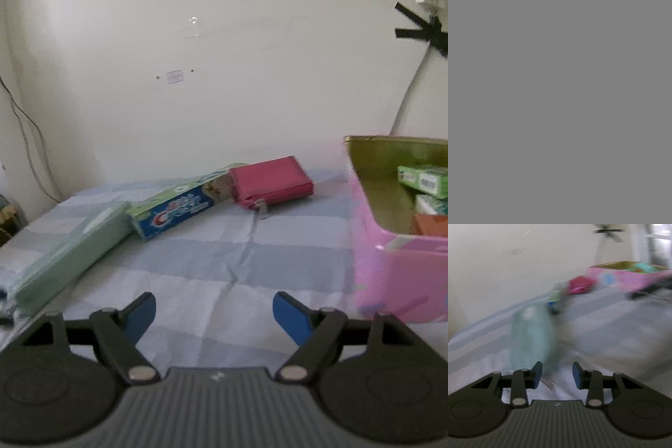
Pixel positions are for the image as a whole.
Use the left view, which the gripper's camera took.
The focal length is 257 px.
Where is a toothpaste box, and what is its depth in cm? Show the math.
Position in the image: (180, 210)
Edges: (182, 182), (198, 213)
Apparent size = √((198 − 182)² + (213 − 182)²) = 35 px
Actual size ≈ 5.0 cm
Depth = focal length × actual size ÷ apparent size = 257 × 5.0 ÷ 35 = 36.7 cm
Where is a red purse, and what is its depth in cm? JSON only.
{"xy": [272, 185], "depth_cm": 31.7}
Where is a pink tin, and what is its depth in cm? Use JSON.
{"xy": [418, 275], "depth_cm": 11.9}
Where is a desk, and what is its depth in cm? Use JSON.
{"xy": [211, 261], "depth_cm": 25.9}
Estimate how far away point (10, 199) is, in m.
0.61
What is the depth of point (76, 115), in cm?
54.7
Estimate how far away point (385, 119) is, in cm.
33.3
